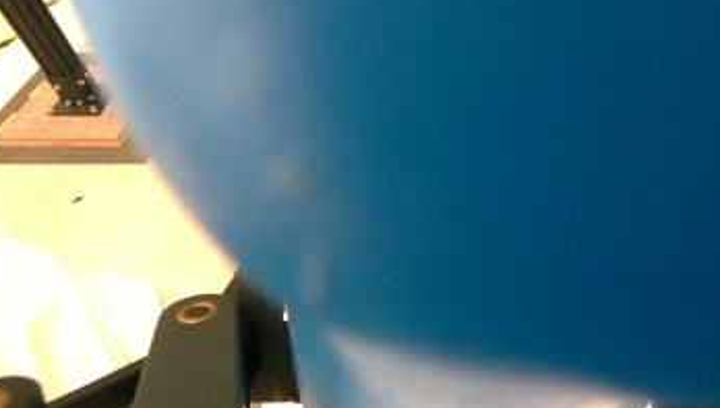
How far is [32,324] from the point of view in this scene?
31.1 centimetres

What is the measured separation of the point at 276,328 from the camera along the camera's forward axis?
0.271 ft

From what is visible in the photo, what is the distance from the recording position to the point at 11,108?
112.9 cm

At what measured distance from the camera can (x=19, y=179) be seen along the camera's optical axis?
1.025 meters

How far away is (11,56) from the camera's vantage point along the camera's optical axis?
48.29 inches

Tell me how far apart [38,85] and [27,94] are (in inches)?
1.28

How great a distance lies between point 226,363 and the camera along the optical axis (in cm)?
6.5

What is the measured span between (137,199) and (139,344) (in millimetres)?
662

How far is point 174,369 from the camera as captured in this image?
6.4cm

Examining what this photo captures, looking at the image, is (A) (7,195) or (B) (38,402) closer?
(B) (38,402)

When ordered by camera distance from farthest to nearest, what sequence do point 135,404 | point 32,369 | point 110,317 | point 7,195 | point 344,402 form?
point 7,195 → point 110,317 → point 32,369 → point 344,402 → point 135,404

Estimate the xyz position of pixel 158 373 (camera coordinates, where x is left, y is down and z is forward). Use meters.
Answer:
(0.027, 0.023, 0.063)

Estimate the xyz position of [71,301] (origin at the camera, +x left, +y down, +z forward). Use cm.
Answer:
(20.8, 7.0, 33.9)

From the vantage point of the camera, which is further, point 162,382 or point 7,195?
point 7,195

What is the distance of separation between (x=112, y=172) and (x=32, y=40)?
31.8 cm

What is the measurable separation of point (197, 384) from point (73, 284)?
351 mm

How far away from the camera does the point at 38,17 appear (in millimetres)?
978

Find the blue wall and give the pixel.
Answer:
[520,164]
